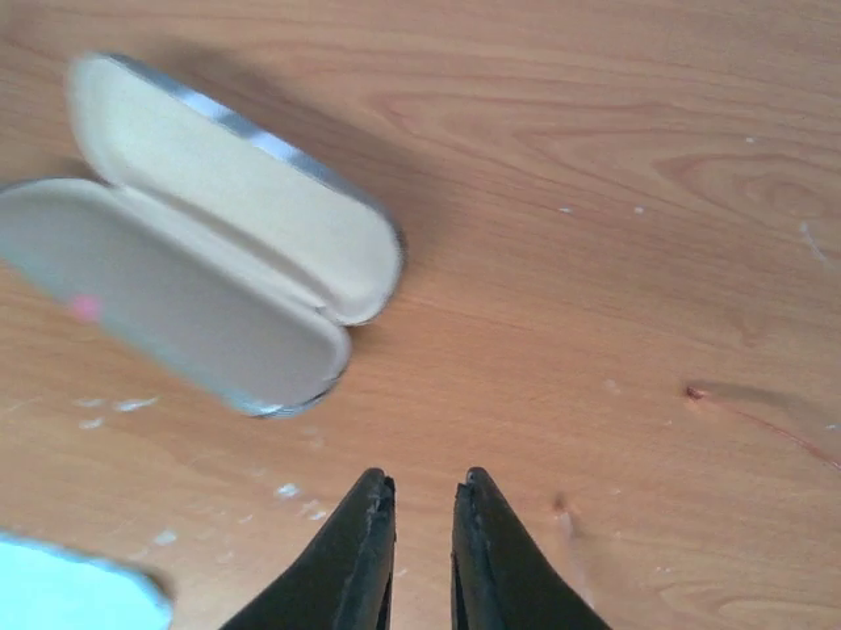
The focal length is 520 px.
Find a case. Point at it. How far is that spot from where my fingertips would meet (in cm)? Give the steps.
Where the fingertips would meet: at (428, 487), depth ≈ 9.6 cm
Case: at (224, 252), depth ≈ 22.9 cm
Ahead = object depth − fingertip depth = 22.9 − 9.6 = 13.3 cm
Right of the fingertips ≈ -8.9 cm
Down from the fingertips ≈ -5.9 cm
Straight-line distance = √(ahead² + right² + down²) = √(13.3² + (-8.9)² + (-5.9)²) = 17.1 cm
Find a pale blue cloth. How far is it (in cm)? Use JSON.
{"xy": [54, 589], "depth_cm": 21.4}
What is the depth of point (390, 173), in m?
0.245
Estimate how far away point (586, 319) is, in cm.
23.7
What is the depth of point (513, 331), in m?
0.235
